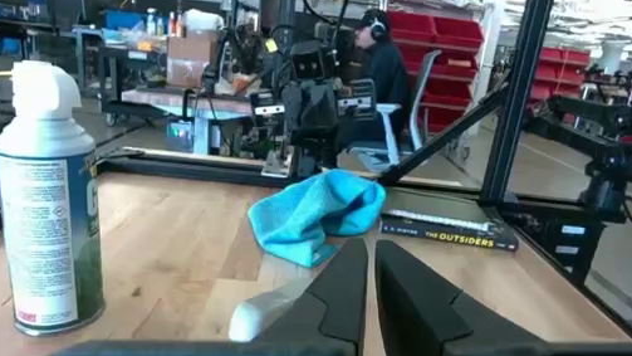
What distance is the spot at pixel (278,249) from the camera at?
51.0 centimeters.

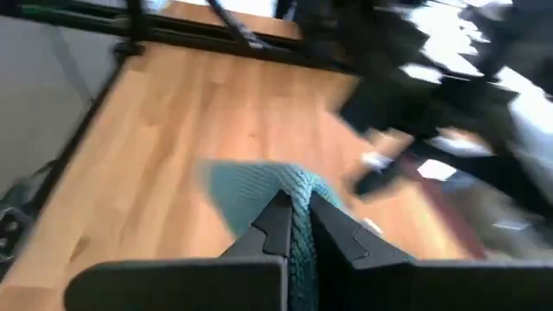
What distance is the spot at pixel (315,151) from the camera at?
48.7 centimeters.

